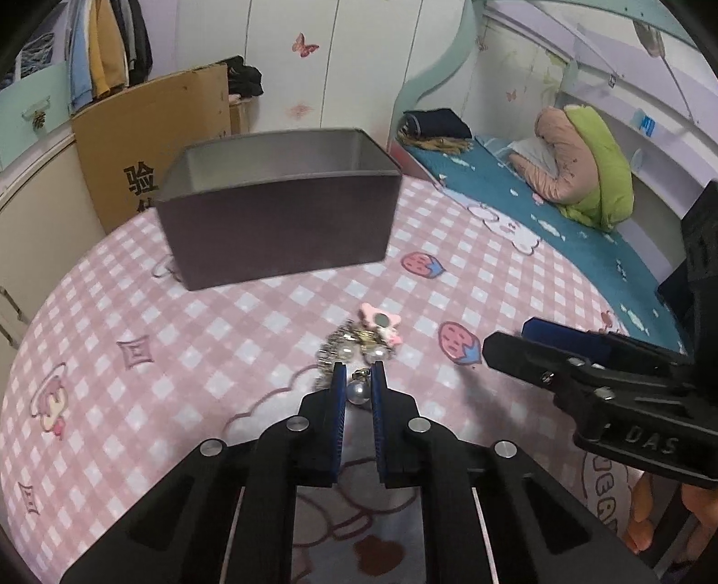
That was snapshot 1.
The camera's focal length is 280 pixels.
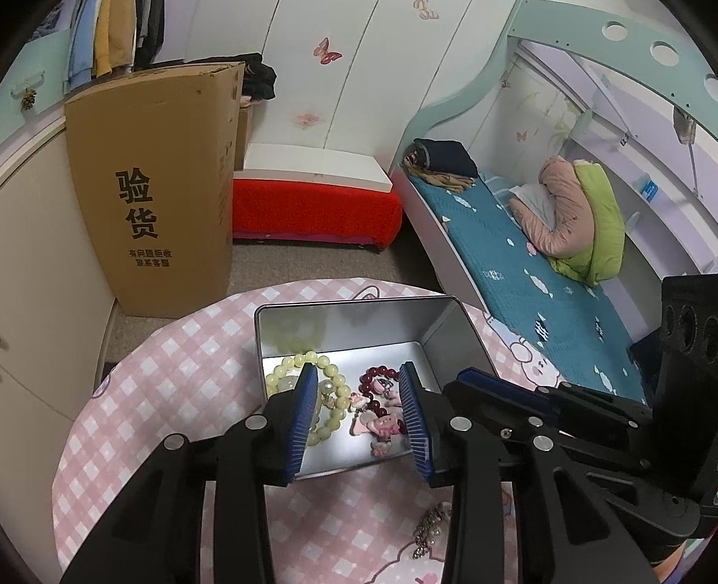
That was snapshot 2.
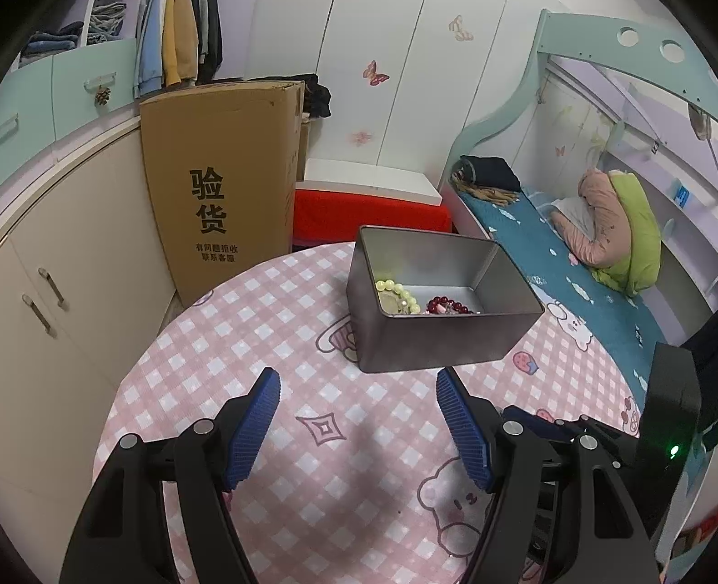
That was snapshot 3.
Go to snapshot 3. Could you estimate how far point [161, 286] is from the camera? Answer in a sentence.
The distance between the lens and point [161, 286] is 85.5 centimeters.
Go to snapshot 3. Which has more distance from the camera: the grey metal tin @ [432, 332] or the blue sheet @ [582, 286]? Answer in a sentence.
Of the pair the blue sheet @ [582, 286] and the grey metal tin @ [432, 332], the one farther out is the blue sheet.
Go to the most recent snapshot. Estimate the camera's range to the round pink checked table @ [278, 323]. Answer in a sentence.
The estimated depth of the round pink checked table @ [278, 323] from the camera is 22.6 centimeters.
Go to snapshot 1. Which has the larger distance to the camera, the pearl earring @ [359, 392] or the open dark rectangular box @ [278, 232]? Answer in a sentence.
Between the pearl earring @ [359, 392] and the open dark rectangular box @ [278, 232], the object deeper in the scene is the open dark rectangular box.
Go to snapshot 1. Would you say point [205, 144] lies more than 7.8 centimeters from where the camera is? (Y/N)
Y
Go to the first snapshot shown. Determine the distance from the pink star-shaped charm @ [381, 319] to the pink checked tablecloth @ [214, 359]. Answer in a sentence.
From the pink star-shaped charm @ [381, 319] to the pink checked tablecloth @ [214, 359] it is 9.5 centimeters.
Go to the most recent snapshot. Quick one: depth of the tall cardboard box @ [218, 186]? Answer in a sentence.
The tall cardboard box @ [218, 186] is at a depth of 69.1 centimeters.
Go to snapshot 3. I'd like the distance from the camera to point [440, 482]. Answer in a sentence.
The depth at point [440, 482] is 15.4 centimeters.
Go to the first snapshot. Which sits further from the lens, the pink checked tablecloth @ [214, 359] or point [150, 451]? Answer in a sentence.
Measured from the camera, the farther of point [150, 451] and the pink checked tablecloth @ [214, 359] is the pink checked tablecloth @ [214, 359].
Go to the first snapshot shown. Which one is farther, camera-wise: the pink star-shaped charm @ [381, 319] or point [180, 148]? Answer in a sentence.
Comparing how far the pink star-shaped charm @ [381, 319] and point [180, 148] are from the camera, the farther is point [180, 148].
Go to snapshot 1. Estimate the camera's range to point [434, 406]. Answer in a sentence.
The depth at point [434, 406] is 13.2 centimeters.
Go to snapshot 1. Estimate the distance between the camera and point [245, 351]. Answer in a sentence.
Point [245, 351] has a depth from the camera of 14.1 centimeters.
